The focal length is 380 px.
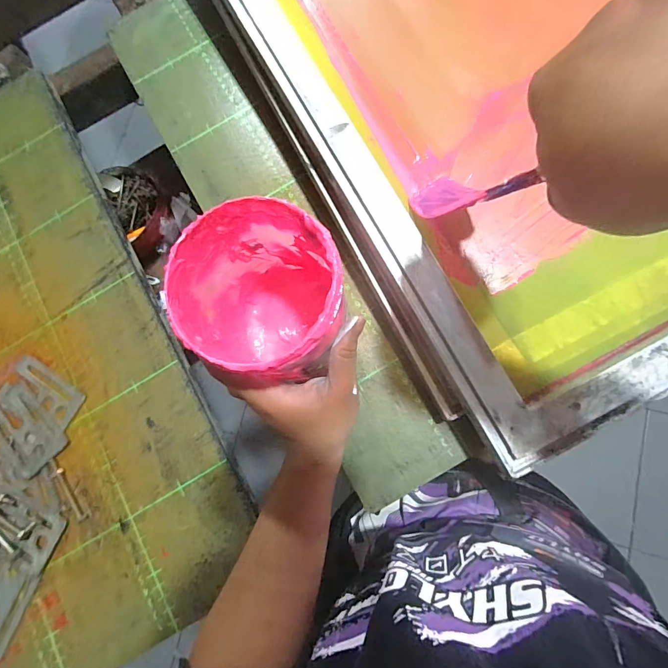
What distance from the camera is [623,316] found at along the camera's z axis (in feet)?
0.983

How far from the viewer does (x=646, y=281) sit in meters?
0.303

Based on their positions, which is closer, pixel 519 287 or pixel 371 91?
pixel 519 287

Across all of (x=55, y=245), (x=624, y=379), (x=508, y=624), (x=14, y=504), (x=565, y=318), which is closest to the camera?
(x=508, y=624)

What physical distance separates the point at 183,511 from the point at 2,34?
60.5cm

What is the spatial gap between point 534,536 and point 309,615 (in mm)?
172

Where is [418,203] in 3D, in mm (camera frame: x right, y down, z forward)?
(71, -110, 319)

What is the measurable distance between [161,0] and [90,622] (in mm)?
633

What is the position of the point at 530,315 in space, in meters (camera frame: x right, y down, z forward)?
(0.158, -0.015, 0.306)

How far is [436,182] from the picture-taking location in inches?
12.59

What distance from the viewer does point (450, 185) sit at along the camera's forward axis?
31.7 cm

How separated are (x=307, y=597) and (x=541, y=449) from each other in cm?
19.1

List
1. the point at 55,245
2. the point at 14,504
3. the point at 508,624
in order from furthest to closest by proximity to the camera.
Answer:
the point at 55,245
the point at 14,504
the point at 508,624

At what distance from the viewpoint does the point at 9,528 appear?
33.0 cm

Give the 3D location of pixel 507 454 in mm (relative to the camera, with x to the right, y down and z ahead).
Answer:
(125, 87, 275)

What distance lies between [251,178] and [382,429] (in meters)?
0.278

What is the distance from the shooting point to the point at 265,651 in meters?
0.240

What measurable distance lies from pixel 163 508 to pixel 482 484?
0.982 ft

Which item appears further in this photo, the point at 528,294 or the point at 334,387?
the point at 528,294

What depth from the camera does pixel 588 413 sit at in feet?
0.884

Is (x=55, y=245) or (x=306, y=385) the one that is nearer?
(x=306, y=385)

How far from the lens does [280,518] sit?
0.273 metres

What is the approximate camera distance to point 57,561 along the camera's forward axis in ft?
1.096
